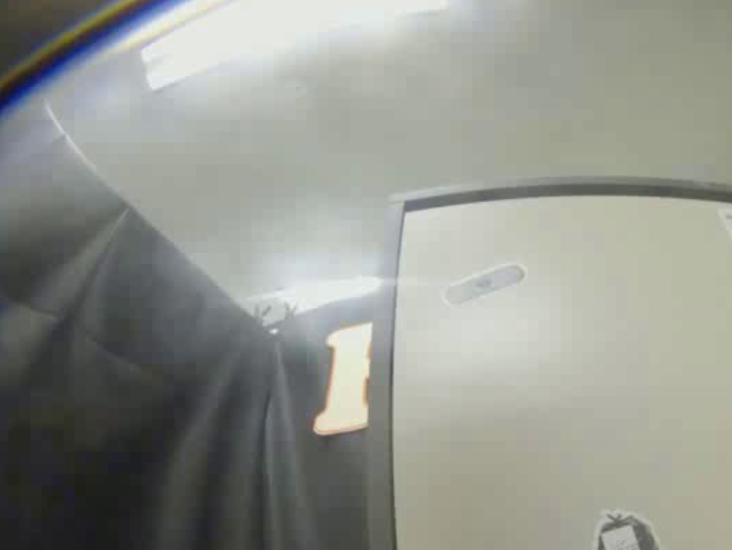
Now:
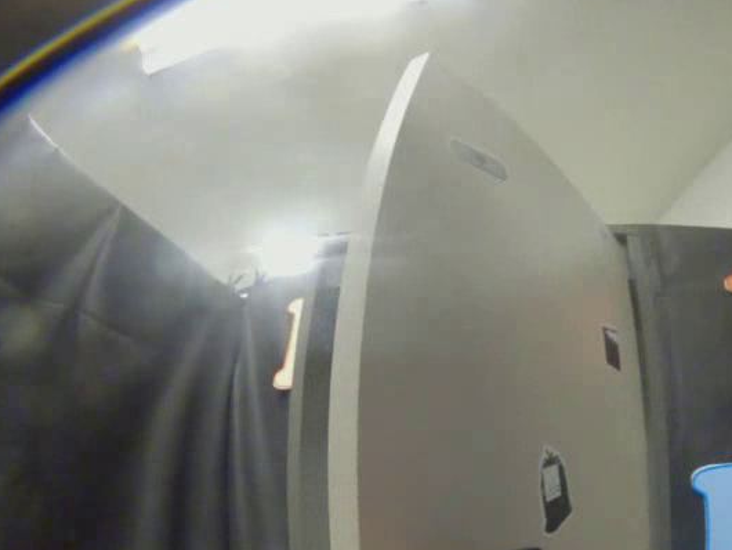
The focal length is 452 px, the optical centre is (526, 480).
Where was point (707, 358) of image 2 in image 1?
out of view
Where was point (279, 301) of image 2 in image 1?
[316, 335]
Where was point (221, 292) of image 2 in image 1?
[247, 322]
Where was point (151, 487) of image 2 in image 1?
[178, 540]
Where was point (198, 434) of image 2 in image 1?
[232, 482]
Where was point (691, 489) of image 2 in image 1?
out of view
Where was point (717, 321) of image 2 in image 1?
out of view
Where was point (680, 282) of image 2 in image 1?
out of view
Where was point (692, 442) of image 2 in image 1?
out of view
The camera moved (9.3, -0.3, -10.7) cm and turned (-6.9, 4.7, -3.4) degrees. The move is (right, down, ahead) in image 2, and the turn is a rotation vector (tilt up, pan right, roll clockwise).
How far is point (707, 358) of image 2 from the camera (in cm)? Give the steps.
In image 1: out of view, so can't triangulate
Estimated depth: about 87.1 cm
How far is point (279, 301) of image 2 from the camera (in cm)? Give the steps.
In image 1: (316, 335)
Lens distortion: too large to triangulate
Estimated depth: about 91.0 cm
